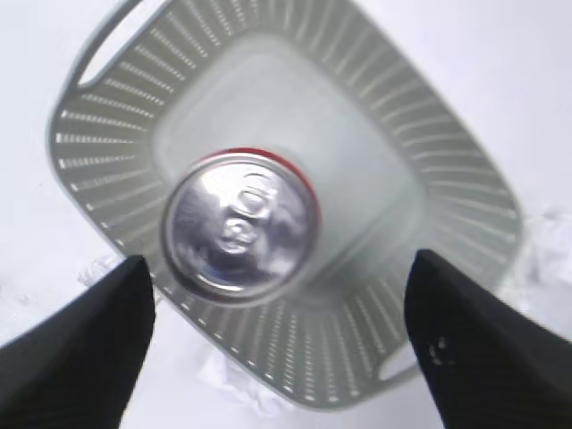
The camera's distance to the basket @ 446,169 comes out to 9.4 inches.
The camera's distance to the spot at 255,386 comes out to 12.1 inches.
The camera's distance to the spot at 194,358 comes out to 12.2 inches.
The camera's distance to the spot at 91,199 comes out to 8.9 inches.
